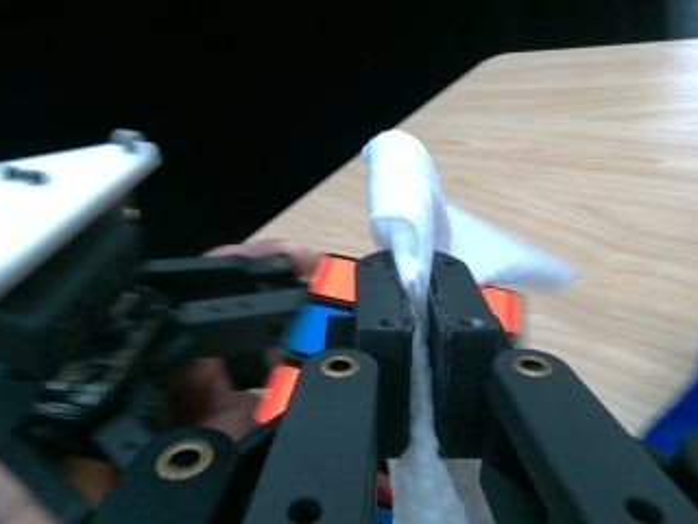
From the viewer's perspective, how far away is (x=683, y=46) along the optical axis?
41.2 cm

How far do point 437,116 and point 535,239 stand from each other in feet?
0.876

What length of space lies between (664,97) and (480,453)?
1.322 feet

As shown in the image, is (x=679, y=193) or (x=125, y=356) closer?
(x=125, y=356)

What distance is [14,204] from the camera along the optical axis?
0.112 meters

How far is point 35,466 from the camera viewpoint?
12.4cm

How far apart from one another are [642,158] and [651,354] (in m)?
0.171

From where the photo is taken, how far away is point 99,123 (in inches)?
33.30

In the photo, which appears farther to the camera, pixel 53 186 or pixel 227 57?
pixel 227 57

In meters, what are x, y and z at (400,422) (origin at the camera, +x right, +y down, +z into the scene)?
(0.009, 0.027, 0.078)

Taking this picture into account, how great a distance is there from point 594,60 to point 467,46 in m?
0.934

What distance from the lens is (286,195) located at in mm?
1074

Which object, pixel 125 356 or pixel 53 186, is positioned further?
pixel 125 356

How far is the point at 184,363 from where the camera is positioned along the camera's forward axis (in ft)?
0.521

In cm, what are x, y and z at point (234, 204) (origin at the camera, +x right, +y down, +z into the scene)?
(-24.0, -12.2, 100.8)

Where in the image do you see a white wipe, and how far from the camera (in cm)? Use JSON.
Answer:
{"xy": [406, 206], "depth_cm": 10.5}

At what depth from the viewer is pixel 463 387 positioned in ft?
0.249

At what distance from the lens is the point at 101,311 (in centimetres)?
13.8
